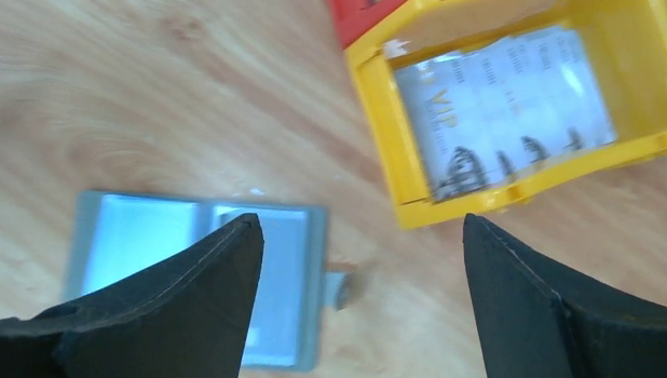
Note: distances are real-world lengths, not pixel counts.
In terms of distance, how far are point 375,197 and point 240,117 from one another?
0.349 ft

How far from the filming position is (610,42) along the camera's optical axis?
11.43 inches

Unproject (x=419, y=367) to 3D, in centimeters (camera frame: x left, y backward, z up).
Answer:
(-5.6, -29.9, -11.5)

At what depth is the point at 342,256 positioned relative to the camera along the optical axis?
0.307 m

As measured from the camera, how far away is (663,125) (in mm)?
265

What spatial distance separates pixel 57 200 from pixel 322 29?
209 millimetres

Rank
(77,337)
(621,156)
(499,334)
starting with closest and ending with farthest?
(77,337) → (499,334) → (621,156)

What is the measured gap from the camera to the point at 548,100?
0.994ft

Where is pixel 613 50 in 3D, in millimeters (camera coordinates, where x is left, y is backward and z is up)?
(-186, -290, 92)

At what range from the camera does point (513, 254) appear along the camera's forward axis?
0.103 metres

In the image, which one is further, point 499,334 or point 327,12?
point 327,12

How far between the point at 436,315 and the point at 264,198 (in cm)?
13.7

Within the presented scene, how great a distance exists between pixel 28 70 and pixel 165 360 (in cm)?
31.8

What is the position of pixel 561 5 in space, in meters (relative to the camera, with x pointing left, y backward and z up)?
(-0.150, -0.289, 0.120)

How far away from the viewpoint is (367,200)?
0.311 meters

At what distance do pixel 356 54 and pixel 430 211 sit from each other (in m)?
0.107

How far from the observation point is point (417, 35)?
27.2 cm

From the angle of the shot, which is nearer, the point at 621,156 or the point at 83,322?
the point at 83,322

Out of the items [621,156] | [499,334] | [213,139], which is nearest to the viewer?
[499,334]

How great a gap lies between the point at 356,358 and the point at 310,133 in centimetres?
15.0

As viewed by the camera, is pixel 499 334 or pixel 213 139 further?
pixel 213 139

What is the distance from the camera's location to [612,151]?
23.5 centimetres

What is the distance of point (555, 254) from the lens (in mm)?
306
